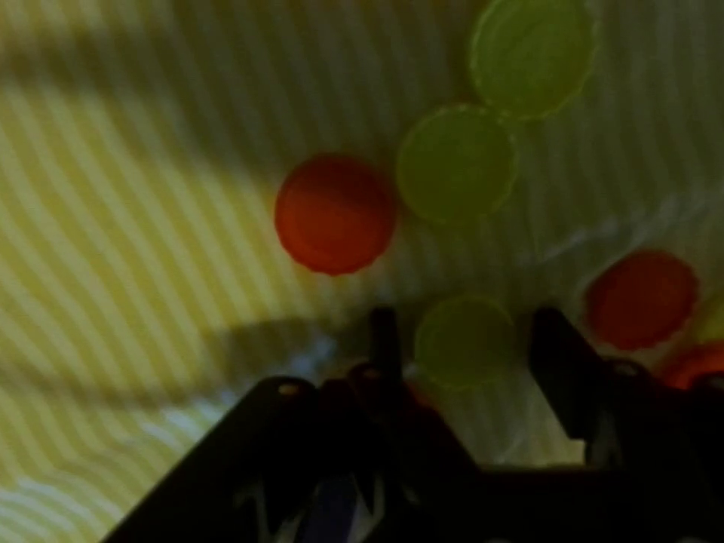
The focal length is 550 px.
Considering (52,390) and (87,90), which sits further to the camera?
(52,390)

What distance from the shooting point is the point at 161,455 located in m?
0.17

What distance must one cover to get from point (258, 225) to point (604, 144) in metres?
0.09

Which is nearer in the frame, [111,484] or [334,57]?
[334,57]

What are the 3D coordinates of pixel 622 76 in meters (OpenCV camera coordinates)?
(0.064, -0.048, 0.135)

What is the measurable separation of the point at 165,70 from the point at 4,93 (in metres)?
0.04

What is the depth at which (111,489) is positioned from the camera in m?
0.17

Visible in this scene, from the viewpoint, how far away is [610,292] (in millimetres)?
160

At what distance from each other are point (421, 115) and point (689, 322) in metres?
0.11

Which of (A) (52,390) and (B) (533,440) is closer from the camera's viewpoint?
(A) (52,390)

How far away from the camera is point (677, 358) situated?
17.2cm

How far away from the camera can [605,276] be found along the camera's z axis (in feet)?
0.52

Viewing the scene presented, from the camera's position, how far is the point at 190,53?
128 millimetres

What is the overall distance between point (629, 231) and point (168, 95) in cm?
12.5

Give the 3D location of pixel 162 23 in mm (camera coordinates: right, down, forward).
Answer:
(-45, -56, 126)

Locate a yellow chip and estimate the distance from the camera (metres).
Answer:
(463, 346), 0.162 metres

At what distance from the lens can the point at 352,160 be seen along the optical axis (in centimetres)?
13.9

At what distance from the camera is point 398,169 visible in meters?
0.14
